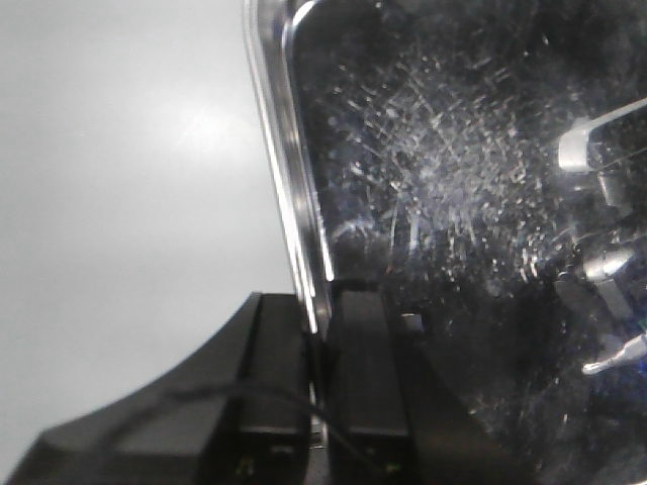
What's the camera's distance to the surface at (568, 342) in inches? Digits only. 6.9
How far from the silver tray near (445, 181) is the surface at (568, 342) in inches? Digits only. 2.8
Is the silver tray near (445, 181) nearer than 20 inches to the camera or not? yes
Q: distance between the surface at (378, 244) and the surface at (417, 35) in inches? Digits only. 2.7
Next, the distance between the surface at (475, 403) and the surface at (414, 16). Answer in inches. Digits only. 5.2
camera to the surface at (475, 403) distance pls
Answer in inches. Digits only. 6.9
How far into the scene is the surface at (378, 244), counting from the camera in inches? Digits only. 6.6
